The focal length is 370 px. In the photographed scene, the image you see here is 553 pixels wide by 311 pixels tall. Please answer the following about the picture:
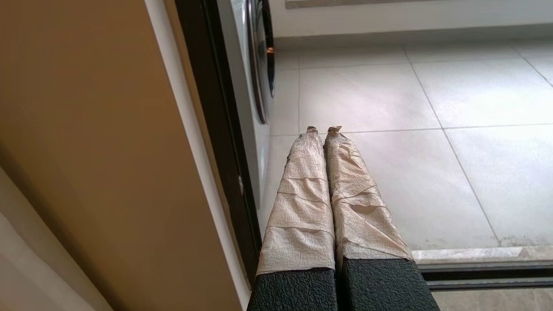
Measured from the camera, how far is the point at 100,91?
1.584 ft

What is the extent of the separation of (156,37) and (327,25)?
194.0 centimetres

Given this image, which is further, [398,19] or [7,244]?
[398,19]

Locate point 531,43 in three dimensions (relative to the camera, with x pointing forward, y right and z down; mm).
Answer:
(2084, 1484, -649)

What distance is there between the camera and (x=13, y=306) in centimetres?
58.6

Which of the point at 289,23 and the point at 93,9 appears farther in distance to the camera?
the point at 289,23

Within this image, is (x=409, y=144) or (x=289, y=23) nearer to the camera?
(x=409, y=144)

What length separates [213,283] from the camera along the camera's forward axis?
0.786 meters

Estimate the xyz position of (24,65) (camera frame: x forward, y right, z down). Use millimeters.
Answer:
(465, -309, -110)

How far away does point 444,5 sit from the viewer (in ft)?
6.845

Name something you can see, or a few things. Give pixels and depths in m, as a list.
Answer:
- floor track (510, 273): 0.995 m

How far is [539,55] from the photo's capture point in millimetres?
1973

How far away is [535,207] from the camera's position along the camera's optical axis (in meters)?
1.191

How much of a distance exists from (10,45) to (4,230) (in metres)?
0.270

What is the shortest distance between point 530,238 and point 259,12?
107.1 cm

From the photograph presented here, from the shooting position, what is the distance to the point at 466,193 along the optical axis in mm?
1263

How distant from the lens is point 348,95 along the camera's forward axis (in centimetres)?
183.2

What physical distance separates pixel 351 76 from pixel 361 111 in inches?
13.15
